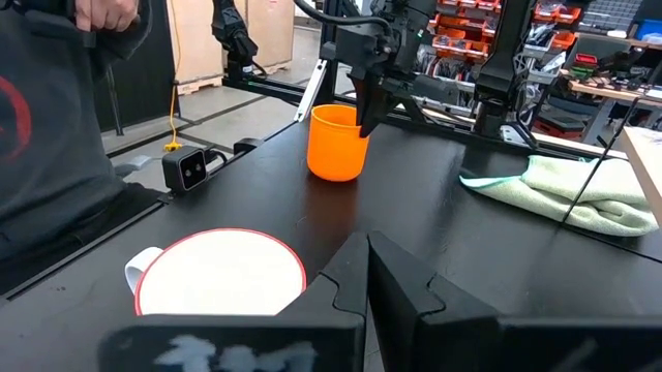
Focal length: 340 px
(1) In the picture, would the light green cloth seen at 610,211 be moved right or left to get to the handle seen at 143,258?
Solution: left
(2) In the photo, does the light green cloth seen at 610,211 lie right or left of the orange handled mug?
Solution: right
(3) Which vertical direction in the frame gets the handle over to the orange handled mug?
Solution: up
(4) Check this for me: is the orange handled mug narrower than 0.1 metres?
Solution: yes
